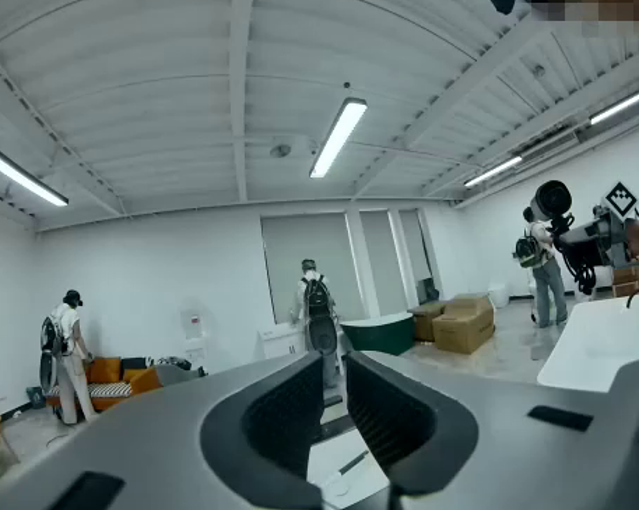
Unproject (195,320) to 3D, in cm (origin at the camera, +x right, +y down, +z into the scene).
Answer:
(-175.0, 92.6, 272.4)

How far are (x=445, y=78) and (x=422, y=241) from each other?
3.62 m

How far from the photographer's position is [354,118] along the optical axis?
1.60 m

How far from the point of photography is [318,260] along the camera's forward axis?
3.82 metres

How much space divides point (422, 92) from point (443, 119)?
39.0 centimetres

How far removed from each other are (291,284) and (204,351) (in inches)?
66.28

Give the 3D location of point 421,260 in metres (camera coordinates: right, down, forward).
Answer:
(2.319, 0.141, 4.489)

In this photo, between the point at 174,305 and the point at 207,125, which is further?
the point at 174,305

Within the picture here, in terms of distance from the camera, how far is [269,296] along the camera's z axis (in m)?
3.37

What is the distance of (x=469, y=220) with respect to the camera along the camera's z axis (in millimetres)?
4634

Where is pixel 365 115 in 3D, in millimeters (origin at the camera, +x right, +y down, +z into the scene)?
(492, -1561, 2043)

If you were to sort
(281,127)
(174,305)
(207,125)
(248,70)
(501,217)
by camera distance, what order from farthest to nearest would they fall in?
(501,217)
(174,305)
(281,127)
(207,125)
(248,70)

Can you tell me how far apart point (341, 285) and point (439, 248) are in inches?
99.83

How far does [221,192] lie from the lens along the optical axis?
3153 millimetres

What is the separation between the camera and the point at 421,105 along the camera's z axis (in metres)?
1.92

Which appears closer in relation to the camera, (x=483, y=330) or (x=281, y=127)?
(x=281, y=127)

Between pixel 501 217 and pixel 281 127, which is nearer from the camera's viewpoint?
pixel 281 127

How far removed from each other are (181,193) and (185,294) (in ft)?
5.00

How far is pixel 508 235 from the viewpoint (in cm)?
374.2

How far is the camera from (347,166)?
314.6cm

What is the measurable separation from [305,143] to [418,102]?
136.5 centimetres

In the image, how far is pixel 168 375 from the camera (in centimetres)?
184.0

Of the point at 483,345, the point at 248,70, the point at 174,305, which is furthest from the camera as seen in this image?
the point at 174,305
